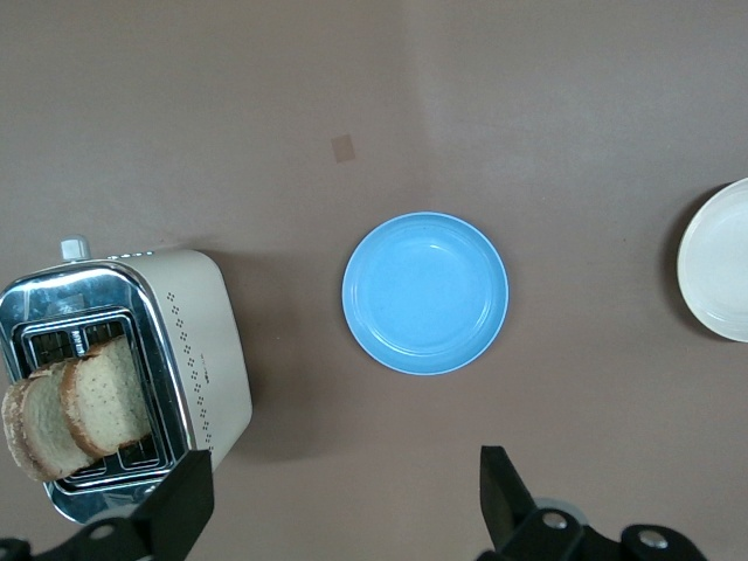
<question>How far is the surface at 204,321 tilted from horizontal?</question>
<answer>around 90 degrees</answer>
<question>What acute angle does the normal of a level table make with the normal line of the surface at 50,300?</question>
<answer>around 2 degrees</answer>
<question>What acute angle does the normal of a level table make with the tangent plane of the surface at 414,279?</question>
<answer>around 89 degrees</answer>
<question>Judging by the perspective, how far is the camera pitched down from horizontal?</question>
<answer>around 82 degrees</answer>
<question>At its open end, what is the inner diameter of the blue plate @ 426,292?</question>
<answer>around 0.185 m</answer>
